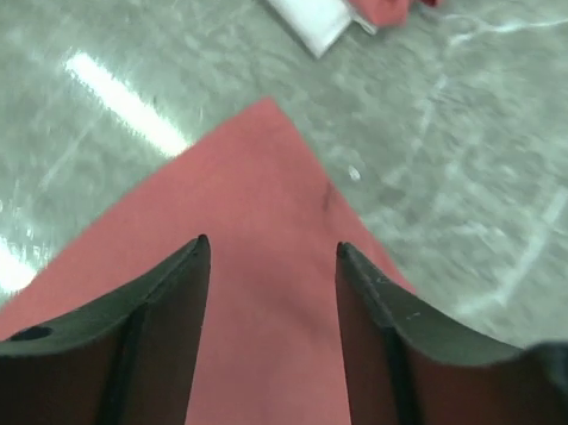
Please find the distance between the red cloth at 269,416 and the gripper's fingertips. Around 184 mm, I'd say.
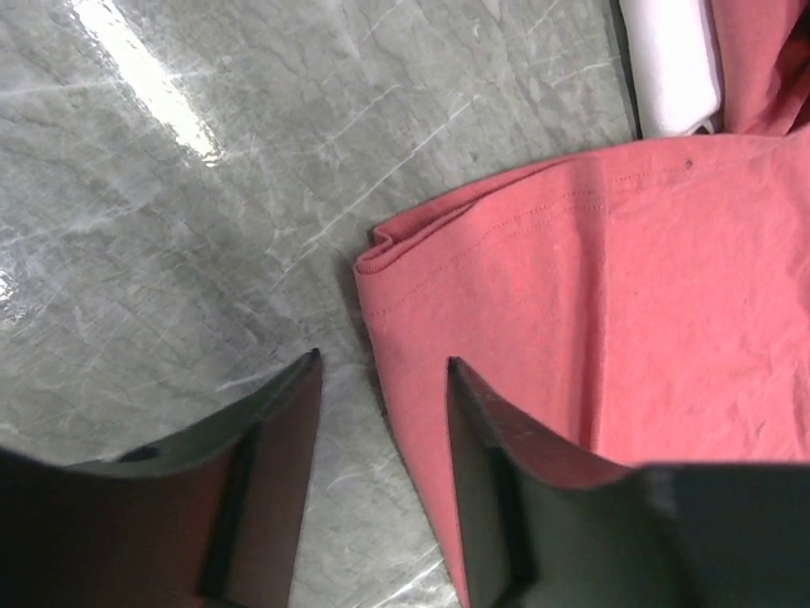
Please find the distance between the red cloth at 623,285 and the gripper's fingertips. Around 169 mm, I'd say.
